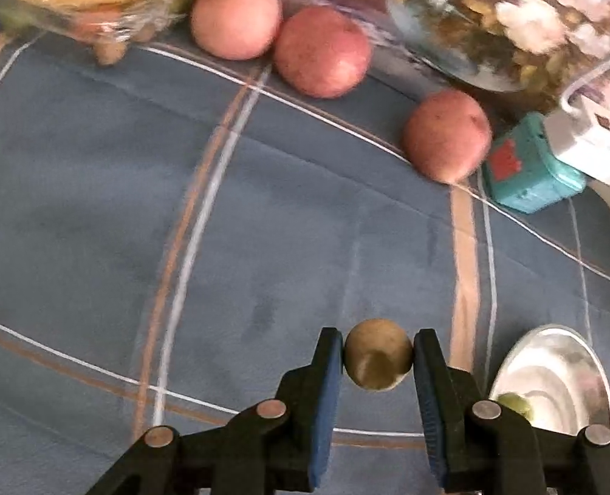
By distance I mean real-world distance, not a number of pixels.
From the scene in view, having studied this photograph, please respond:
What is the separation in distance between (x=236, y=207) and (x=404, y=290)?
0.131 meters

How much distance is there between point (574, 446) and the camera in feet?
0.184

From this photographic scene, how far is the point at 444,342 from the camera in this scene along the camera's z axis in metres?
0.258

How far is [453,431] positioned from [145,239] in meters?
0.190

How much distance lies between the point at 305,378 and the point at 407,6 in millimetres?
320

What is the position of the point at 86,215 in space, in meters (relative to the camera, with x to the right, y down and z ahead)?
(-0.131, -0.018, 0.194)

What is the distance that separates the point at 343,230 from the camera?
10.17 inches

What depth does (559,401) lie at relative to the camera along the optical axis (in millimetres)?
293

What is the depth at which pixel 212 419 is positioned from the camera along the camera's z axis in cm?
18.5

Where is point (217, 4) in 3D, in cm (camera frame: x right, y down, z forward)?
(-7.3, -17.7, 23.0)

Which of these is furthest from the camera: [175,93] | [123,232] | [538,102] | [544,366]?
[538,102]

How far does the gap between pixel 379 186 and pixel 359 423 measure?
0.177 meters

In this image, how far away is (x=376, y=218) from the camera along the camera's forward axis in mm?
273

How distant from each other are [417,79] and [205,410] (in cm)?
34.0

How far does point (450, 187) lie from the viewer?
0.324 m

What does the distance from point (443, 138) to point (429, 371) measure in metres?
0.236

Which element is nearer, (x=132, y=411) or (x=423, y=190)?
(x=132, y=411)

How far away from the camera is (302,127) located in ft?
0.906

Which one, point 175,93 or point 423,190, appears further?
point 423,190

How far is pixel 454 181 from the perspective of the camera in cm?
30.6

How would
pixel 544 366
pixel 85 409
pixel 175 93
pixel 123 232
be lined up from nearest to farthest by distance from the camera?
pixel 85 409 → pixel 123 232 → pixel 175 93 → pixel 544 366

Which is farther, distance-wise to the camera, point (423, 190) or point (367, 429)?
point (423, 190)

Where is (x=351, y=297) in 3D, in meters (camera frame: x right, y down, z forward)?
(0.030, 0.033, 0.243)
